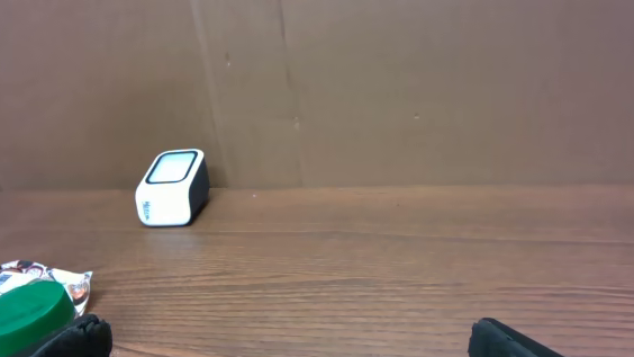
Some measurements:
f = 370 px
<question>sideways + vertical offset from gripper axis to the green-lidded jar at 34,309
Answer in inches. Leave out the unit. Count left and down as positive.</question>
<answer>(8.2, 4.9)</answer>
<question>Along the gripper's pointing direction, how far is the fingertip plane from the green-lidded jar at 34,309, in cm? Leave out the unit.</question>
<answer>15.1</answer>
